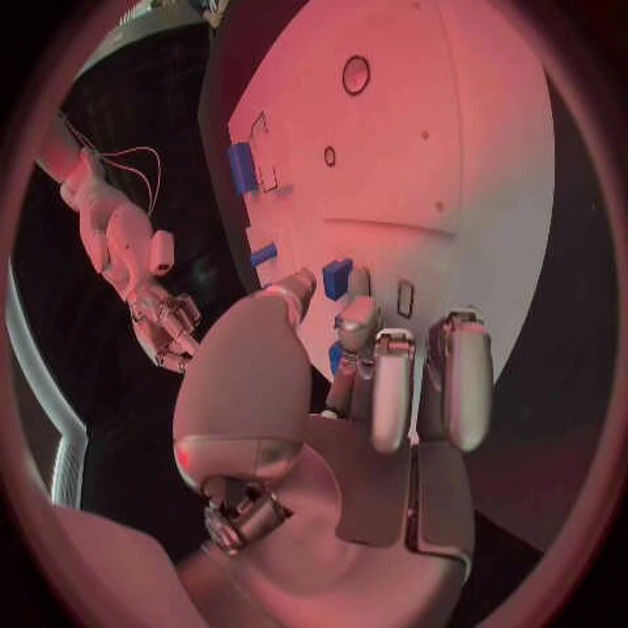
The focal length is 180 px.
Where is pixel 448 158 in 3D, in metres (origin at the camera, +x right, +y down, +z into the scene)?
(0.069, -0.066, 0.064)

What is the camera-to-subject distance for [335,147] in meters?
0.11

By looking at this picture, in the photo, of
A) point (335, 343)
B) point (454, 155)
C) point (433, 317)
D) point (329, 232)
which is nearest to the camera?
point (454, 155)

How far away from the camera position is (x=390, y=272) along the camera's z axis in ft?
0.41

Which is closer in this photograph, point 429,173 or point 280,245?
point 429,173

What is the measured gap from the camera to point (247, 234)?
0.32 meters

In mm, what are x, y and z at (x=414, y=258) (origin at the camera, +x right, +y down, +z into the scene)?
(65, -30, 107)

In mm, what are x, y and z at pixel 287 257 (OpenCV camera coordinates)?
(-42, -63, 237)

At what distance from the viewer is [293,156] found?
150mm

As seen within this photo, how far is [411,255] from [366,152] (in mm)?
64

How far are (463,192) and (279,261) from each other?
236 millimetres

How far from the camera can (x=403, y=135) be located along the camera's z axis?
0.07 meters

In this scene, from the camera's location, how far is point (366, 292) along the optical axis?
14.0 cm

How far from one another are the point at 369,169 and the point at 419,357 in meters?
0.12

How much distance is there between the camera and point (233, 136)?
226 millimetres

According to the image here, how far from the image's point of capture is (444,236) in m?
0.09

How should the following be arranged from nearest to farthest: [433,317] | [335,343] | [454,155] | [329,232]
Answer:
[454,155]
[433,317]
[329,232]
[335,343]

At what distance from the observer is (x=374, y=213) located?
11.3 centimetres

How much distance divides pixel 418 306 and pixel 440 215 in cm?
5.5

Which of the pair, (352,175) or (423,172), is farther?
(352,175)

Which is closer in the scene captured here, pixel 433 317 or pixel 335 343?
pixel 433 317

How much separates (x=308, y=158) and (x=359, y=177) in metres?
0.06

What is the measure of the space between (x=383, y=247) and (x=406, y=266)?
0.065ft
